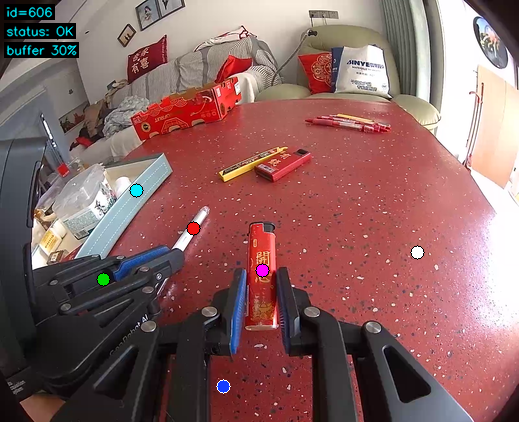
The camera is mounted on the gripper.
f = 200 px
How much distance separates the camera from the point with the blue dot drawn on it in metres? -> I'd say 0.090 meters.
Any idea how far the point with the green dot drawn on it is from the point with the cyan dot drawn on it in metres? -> I'd say 0.146 meters.
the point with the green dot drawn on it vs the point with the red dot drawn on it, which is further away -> Probably the point with the red dot drawn on it.
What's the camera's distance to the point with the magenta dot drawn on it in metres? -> It's about 0.123 meters away.
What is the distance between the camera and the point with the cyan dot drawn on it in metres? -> 0.223 meters, roughly.
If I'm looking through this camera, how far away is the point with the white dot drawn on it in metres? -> 0.128 meters, roughly.
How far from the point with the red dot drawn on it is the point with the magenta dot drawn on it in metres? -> Close to 0.089 meters.
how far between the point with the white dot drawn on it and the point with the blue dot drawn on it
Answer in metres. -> My estimate is 0.174 meters.
